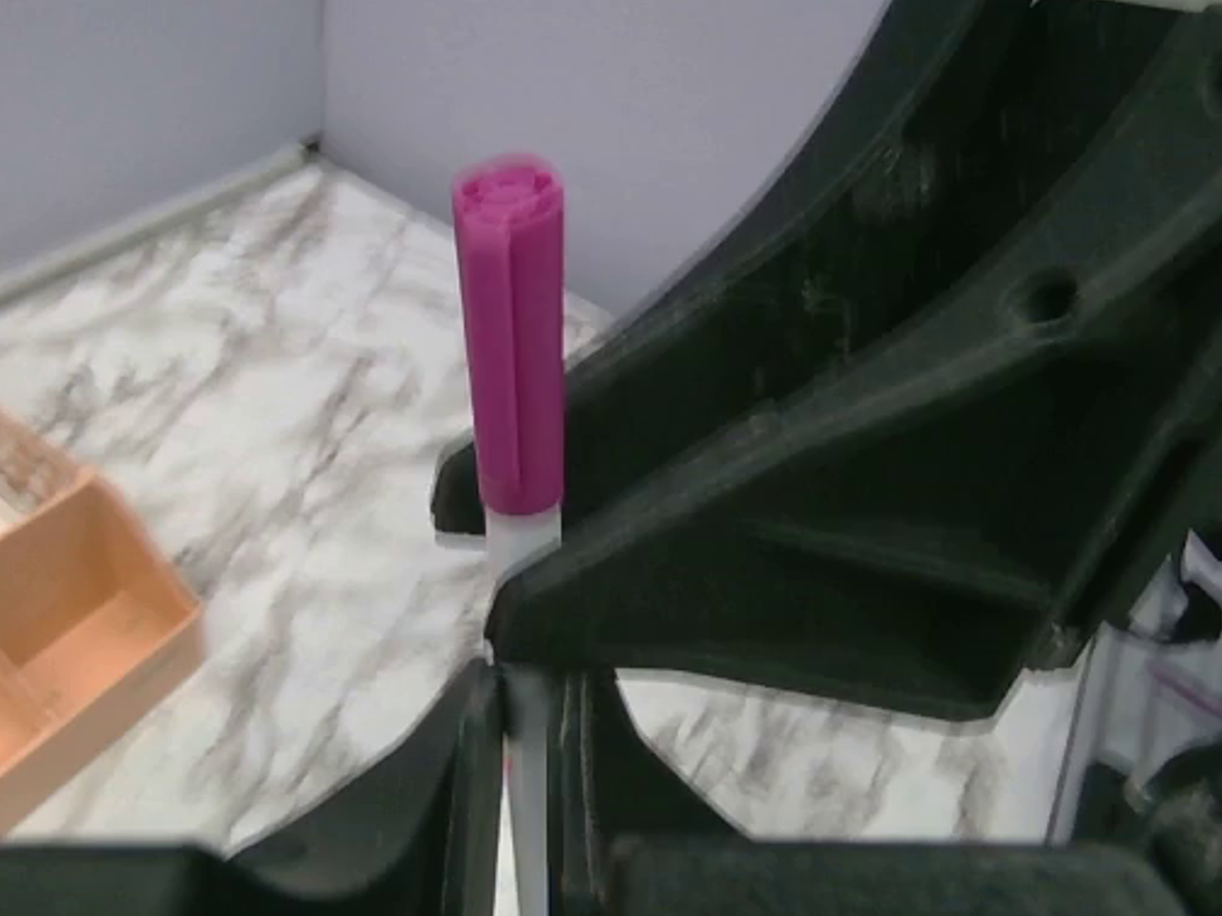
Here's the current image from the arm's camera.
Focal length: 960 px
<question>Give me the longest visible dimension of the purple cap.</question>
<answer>It's 1.6 in long.</answer>
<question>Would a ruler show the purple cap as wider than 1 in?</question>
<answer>no</answer>
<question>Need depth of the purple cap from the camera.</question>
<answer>It's roughly 3.9 in from the lens.</answer>
